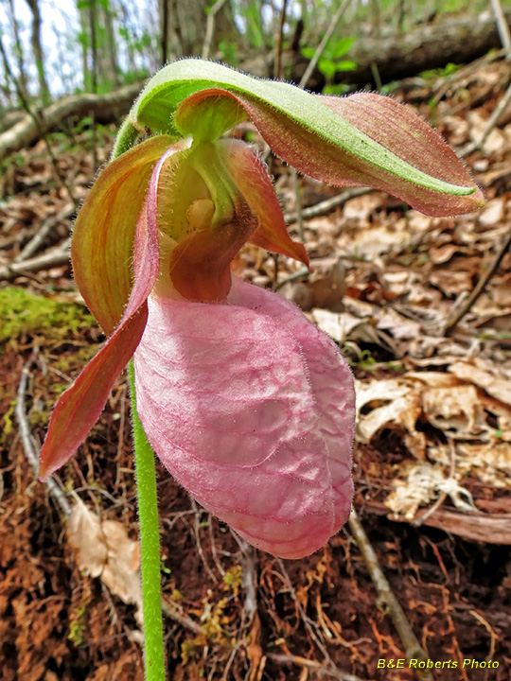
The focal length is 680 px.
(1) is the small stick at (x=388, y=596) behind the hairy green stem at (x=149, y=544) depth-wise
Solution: Yes
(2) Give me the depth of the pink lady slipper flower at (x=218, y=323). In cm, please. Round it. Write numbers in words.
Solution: Thirteen centimetres
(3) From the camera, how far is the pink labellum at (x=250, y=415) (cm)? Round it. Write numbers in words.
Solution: Twelve centimetres
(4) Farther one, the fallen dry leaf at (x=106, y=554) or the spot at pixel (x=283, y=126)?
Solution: The fallen dry leaf at (x=106, y=554)
